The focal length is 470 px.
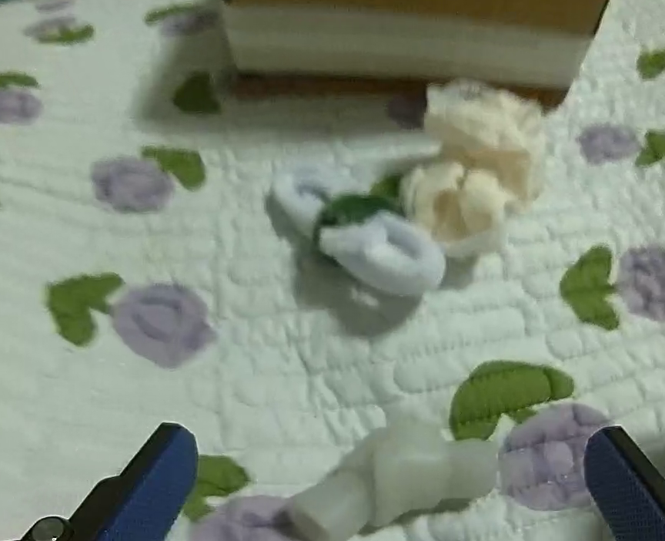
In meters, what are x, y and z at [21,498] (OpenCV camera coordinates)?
(-0.089, 0.061, 0.101)

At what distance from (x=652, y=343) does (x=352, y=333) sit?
129mm

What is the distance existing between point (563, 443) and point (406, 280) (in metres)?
0.086

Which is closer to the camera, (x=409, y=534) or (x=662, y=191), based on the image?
(x=409, y=534)

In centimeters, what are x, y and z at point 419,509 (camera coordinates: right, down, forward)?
(2.7, 7.8, 14.0)

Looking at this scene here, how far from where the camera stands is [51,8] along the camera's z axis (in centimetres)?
32.8

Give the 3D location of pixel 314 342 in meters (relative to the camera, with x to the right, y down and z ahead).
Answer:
(-0.007, 0.029, 0.188)

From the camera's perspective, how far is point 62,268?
0.181 m

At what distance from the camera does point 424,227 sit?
197 mm

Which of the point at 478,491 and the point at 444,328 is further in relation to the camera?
the point at 444,328

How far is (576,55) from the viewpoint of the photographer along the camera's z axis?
0.239m

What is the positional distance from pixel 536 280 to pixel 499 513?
0.339ft

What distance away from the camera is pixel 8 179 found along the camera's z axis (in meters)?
0.197

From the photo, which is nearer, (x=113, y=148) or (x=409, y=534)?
(x=409, y=534)

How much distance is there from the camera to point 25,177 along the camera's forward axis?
0.204 metres

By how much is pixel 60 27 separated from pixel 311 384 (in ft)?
1.134

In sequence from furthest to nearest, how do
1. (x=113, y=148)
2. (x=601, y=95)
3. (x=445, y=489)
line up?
(x=601, y=95), (x=113, y=148), (x=445, y=489)

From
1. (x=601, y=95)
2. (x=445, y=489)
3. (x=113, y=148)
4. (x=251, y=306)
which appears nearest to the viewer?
(x=445, y=489)

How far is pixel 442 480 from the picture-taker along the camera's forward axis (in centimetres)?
13.6

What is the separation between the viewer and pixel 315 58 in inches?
10.19

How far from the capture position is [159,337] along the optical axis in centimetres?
18.0

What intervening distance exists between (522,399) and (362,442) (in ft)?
0.208

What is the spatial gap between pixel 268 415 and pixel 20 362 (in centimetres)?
9.3
